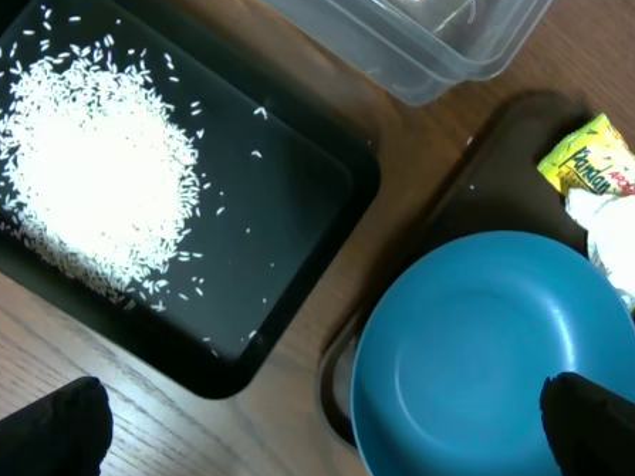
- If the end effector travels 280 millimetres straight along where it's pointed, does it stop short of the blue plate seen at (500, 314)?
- nope
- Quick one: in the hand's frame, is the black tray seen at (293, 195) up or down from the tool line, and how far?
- 44 millimetres down
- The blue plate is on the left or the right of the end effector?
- right
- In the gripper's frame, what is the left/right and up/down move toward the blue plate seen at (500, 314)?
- 132 millimetres to the right, 129 millimetres down
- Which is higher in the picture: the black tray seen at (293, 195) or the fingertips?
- the black tray seen at (293, 195)
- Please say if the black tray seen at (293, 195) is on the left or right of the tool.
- left
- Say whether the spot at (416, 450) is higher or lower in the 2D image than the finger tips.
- lower
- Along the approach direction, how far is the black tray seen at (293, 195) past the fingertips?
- 234 millimetres
